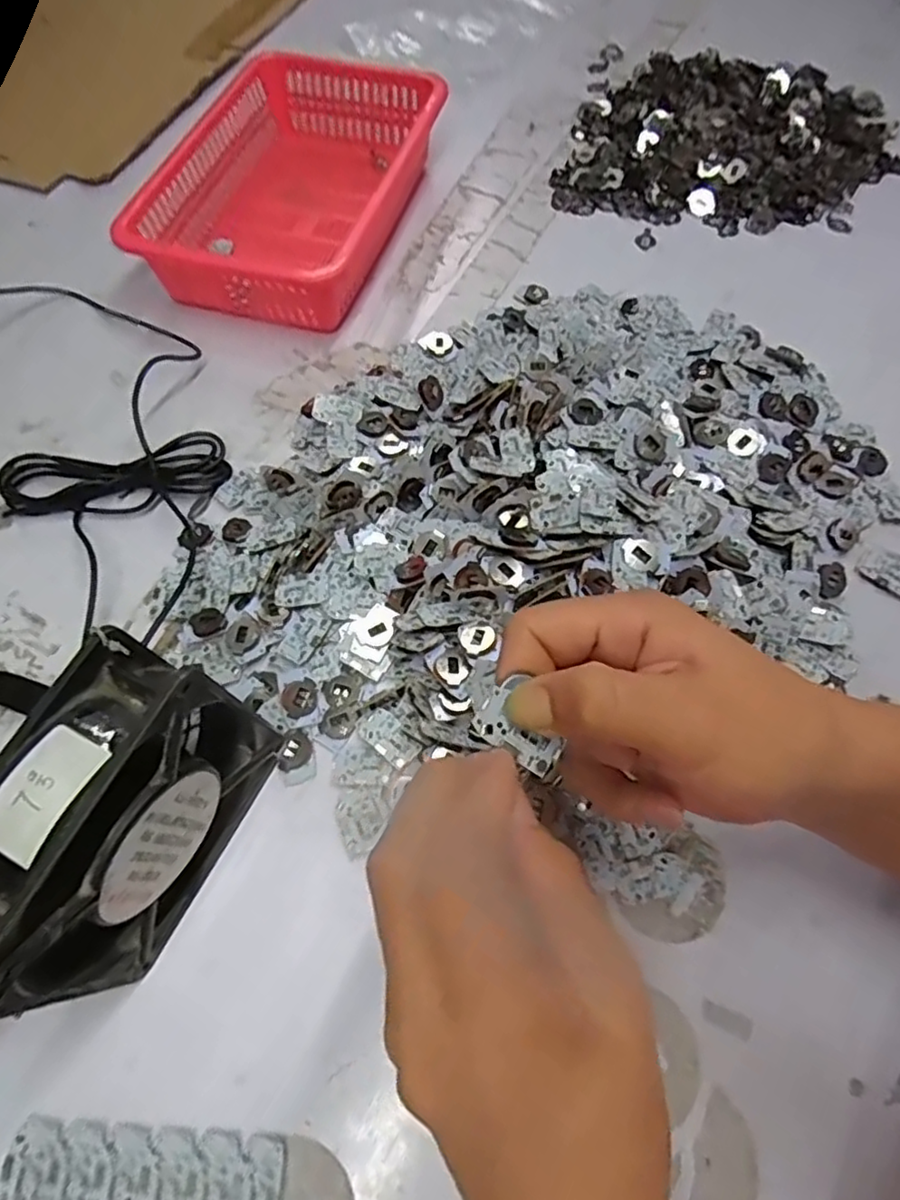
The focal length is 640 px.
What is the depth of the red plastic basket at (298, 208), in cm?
48.5
